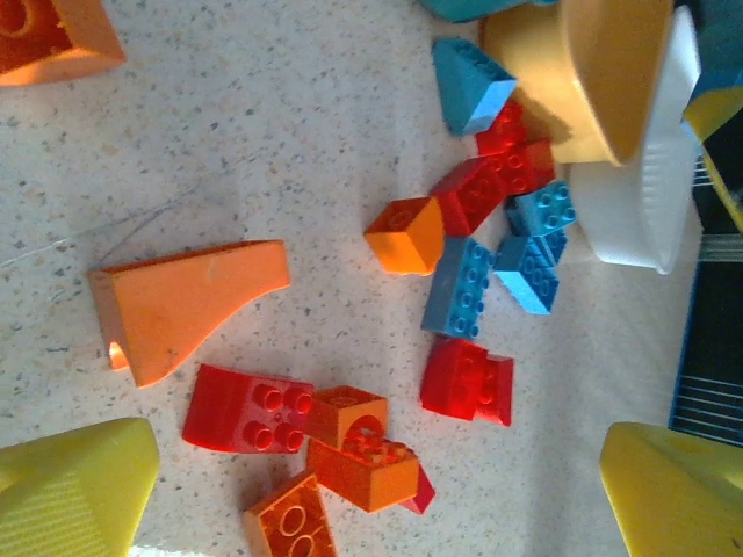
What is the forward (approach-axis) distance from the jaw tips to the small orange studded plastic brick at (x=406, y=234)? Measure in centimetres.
14.6 centimetres
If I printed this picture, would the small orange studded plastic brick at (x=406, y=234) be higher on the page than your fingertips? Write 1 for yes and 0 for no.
1
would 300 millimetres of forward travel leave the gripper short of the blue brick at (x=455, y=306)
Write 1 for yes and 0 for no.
0
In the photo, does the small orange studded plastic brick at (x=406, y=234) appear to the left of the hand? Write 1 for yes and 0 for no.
0
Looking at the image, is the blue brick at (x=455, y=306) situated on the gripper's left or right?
right
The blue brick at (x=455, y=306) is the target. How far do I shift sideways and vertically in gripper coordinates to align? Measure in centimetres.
right 4.7 centimetres, then down 7.0 centimetres
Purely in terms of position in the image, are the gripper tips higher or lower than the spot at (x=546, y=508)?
higher
